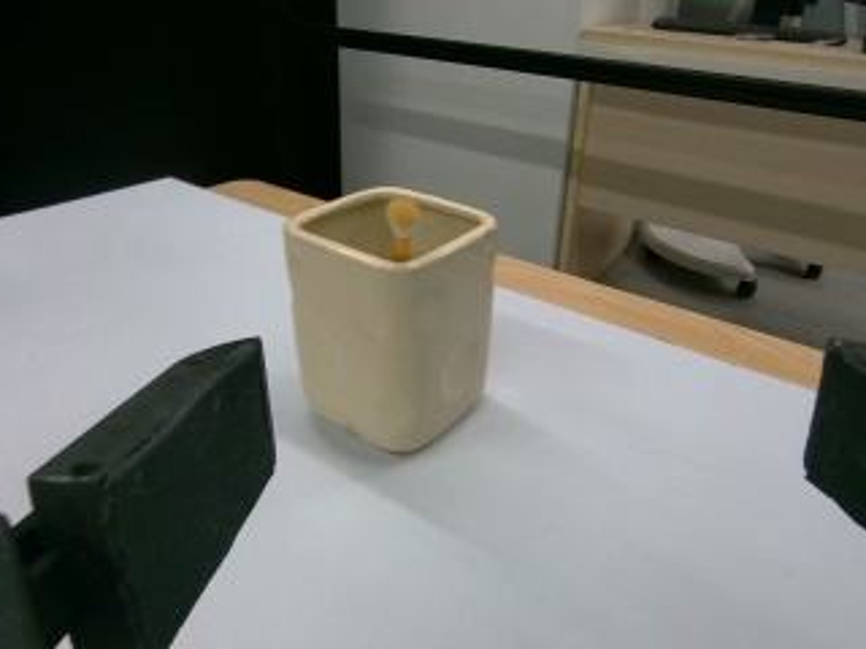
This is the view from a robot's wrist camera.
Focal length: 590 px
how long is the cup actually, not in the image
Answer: 5.3in.
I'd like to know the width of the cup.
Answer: 3.7in.
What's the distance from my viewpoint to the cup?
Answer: 9.6in.
